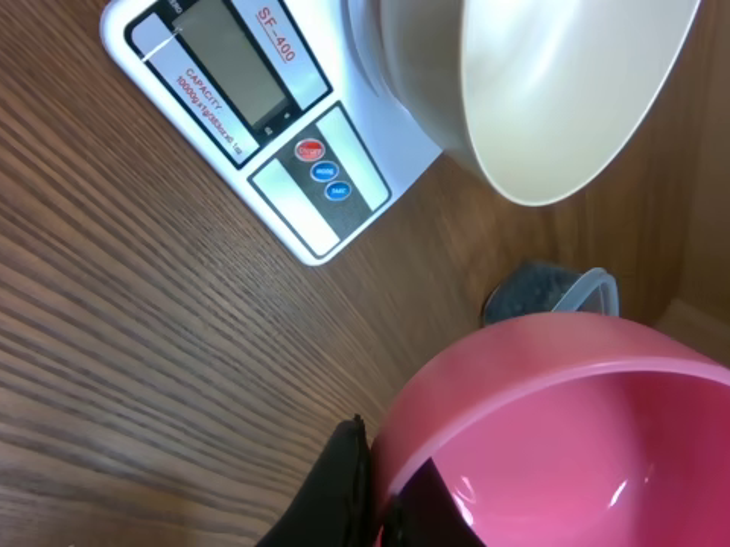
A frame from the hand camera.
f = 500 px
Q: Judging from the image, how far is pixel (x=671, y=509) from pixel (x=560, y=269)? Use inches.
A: about 13.6 inches
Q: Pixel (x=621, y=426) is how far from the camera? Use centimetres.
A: about 10.0 centimetres
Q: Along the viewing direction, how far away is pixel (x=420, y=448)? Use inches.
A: about 2.7 inches
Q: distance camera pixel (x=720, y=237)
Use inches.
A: about 27.2 inches
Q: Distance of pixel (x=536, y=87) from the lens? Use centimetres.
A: about 26.0 centimetres
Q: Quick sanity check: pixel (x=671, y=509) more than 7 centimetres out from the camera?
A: yes
